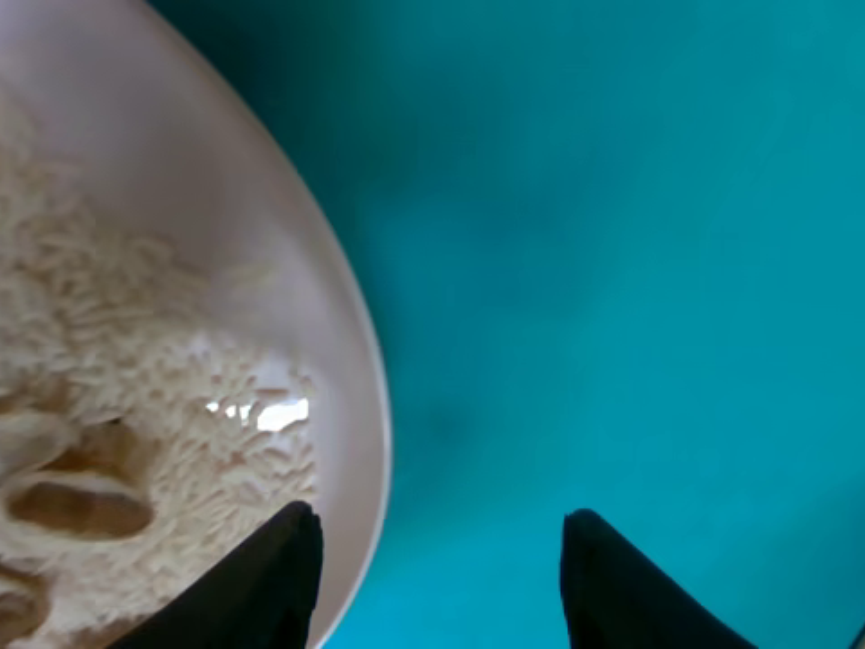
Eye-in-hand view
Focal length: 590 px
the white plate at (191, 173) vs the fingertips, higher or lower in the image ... Higher
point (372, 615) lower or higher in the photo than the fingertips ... Lower
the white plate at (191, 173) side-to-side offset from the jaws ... Left 4.1cm
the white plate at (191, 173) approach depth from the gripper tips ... 2.8cm
